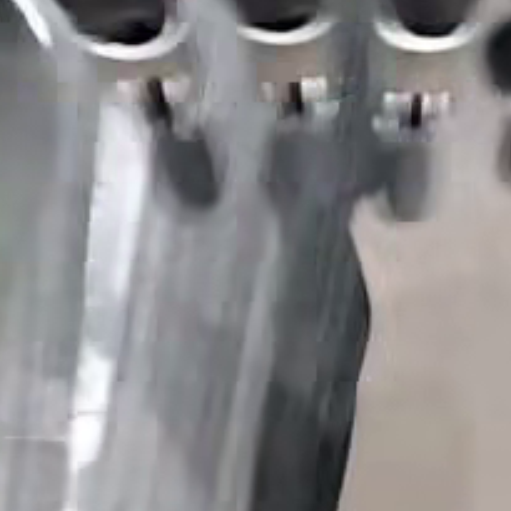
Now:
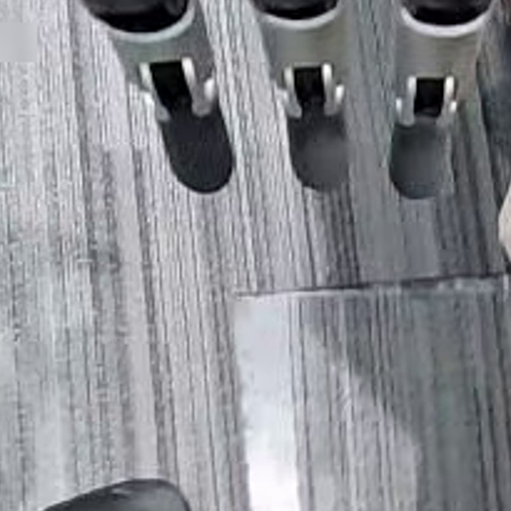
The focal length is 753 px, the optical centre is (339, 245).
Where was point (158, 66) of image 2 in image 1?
on the gripper
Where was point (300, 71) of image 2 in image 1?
on the gripper
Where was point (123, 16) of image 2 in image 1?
on the gripper
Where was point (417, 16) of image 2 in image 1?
on the gripper
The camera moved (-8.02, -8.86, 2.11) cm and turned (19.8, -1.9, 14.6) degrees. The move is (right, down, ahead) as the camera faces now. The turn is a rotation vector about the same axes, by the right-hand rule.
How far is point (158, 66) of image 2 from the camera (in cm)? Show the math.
Same point in image 1: it moves with the camera, so can't triangulate
Depth: about 14.0 cm
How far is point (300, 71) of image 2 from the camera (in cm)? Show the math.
Same point in image 1: it moves with the camera, so can't triangulate
Depth: about 16.1 cm
